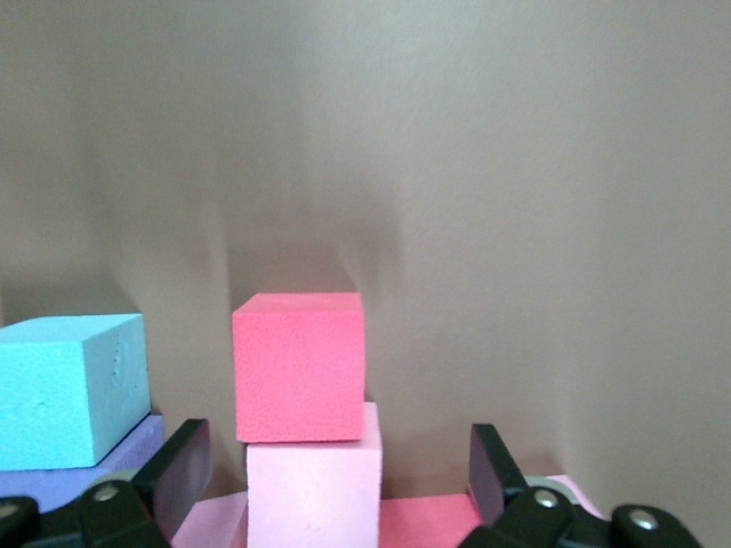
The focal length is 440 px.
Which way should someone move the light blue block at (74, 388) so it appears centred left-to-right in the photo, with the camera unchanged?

right

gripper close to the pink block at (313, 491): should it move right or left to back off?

right

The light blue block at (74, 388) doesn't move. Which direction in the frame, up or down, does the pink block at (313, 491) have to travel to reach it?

up

